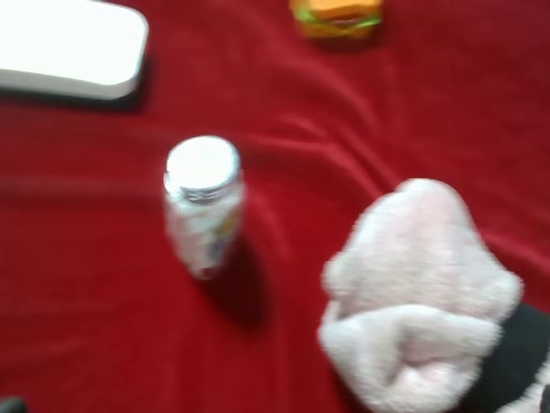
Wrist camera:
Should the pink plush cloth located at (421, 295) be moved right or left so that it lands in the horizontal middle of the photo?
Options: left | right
left
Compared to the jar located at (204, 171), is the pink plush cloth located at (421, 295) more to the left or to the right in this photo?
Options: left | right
right
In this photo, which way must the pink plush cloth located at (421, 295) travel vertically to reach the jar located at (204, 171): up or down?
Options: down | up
up
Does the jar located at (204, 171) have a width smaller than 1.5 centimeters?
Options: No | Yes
No
